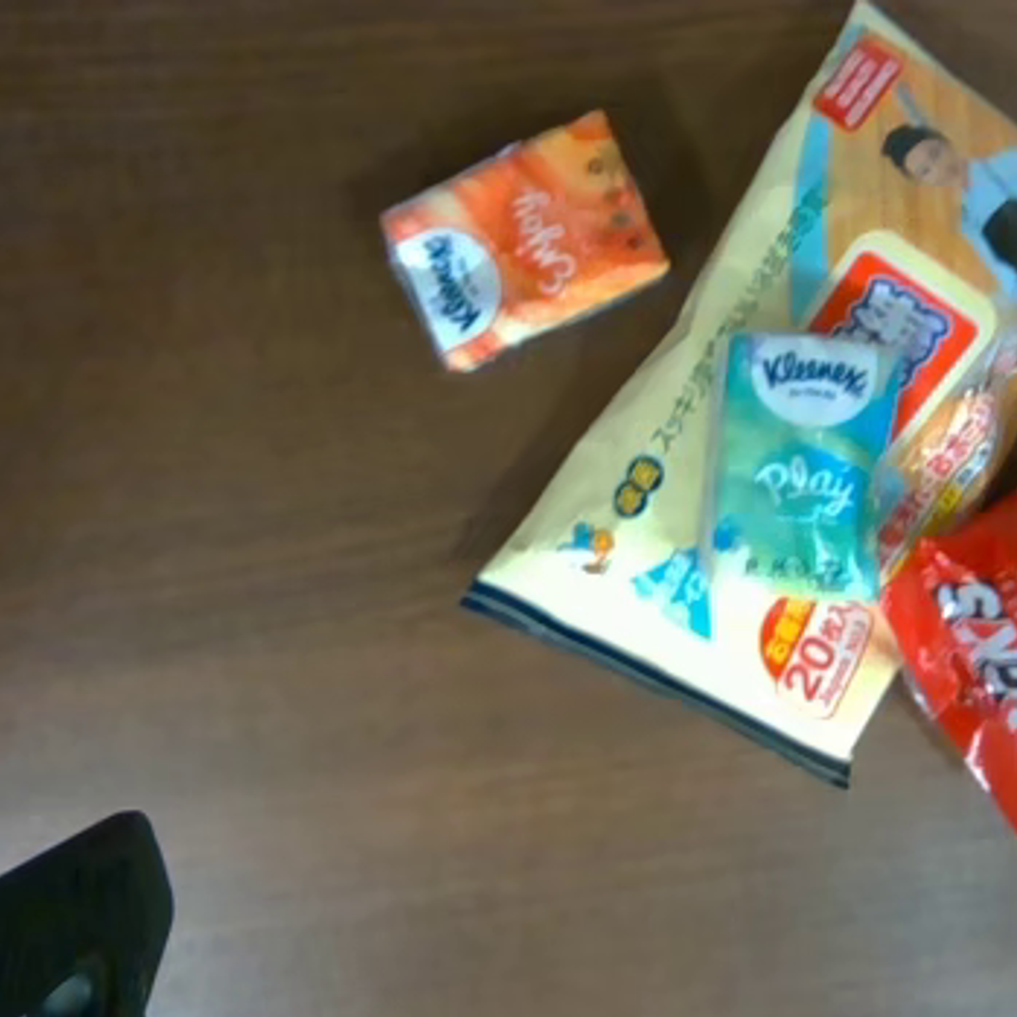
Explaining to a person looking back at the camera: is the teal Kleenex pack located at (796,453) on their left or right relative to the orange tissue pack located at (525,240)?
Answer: left
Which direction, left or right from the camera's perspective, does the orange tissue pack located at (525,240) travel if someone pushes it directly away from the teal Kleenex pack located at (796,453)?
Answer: left
